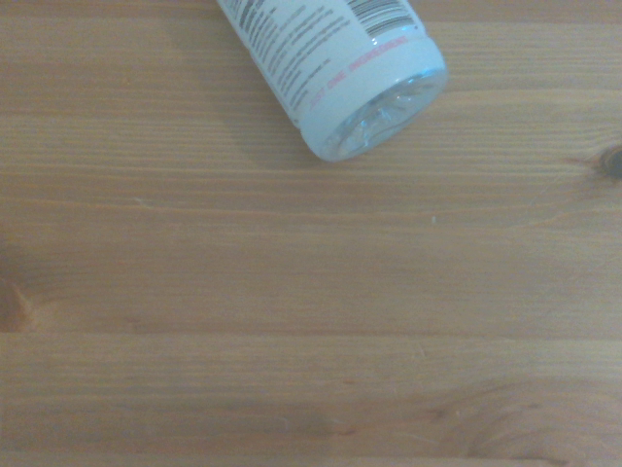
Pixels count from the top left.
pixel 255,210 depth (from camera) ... 0.255 meters
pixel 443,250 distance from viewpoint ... 0.252 meters
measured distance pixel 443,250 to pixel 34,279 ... 0.174 meters
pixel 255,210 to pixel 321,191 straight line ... 0.030 meters
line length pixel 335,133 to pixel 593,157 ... 0.120 meters
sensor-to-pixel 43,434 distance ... 0.242 meters
